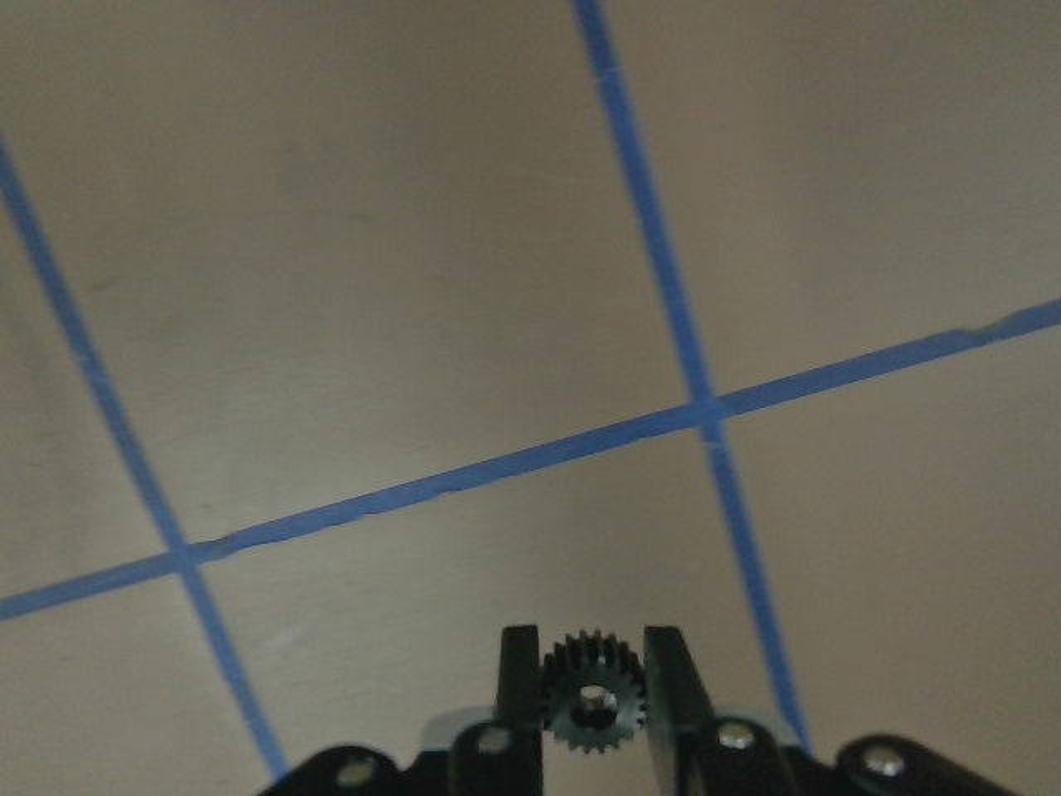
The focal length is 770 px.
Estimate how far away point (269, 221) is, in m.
0.31
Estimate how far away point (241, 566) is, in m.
0.34
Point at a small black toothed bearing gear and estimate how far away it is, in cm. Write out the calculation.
Pixel: (591, 672)
Opposite edges: (590, 633), (597, 749)
Size in pixels = √((597 − 590)² + (749 − 633)²) = 116 px
Physical size ≈ 2.1 cm
Distance = focal length × physical size ÷ size in pixels = 770 × 2.1 ÷ 116 = 13.9 cm
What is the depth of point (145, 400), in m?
0.33
